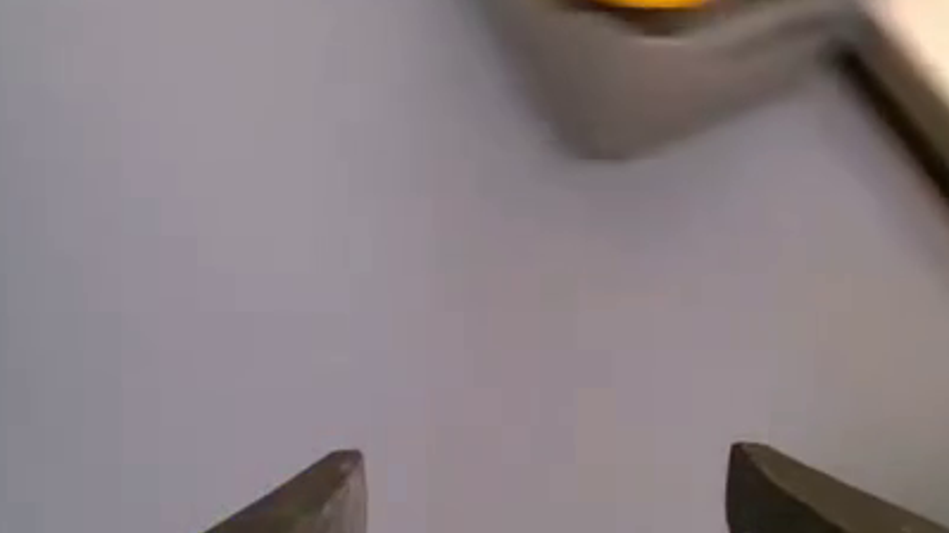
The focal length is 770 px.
Query: Specify the displacement of the fingertips to the grey basket near (640, 77), resolved along the gripper's left-right, up-down and forward-back axes.
Result: Right by 53 mm, then up by 55 mm, then forward by 196 mm
